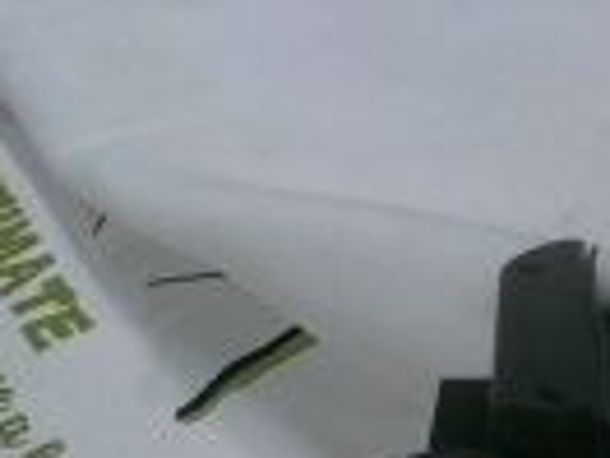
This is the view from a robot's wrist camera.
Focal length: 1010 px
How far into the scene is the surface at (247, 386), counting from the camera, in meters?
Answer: 0.180 meters.
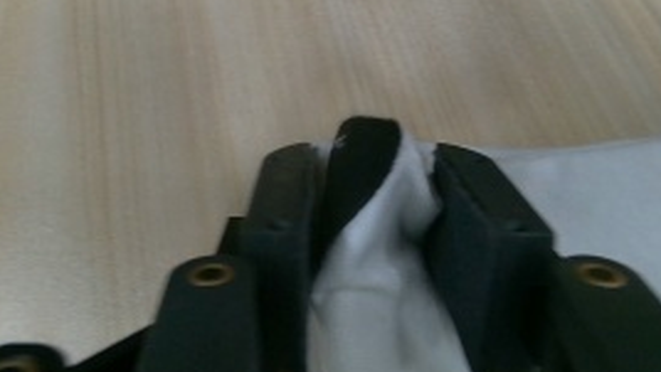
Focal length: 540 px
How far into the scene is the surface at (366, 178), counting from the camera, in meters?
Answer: 0.092 meters.
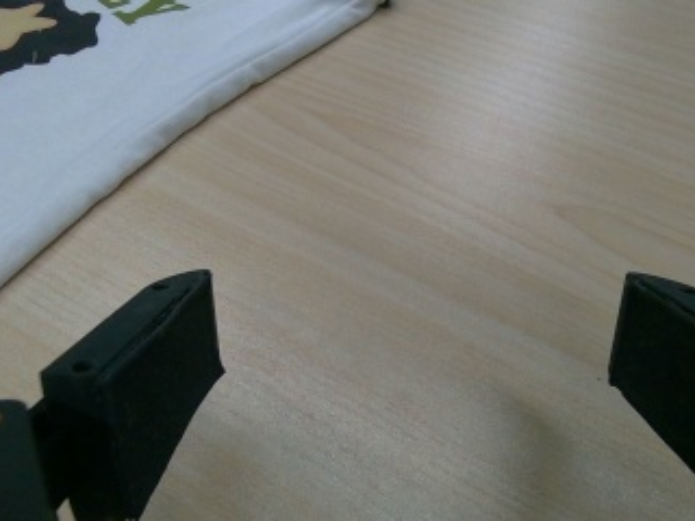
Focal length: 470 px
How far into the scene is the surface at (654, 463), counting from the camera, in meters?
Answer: 0.109 meters.
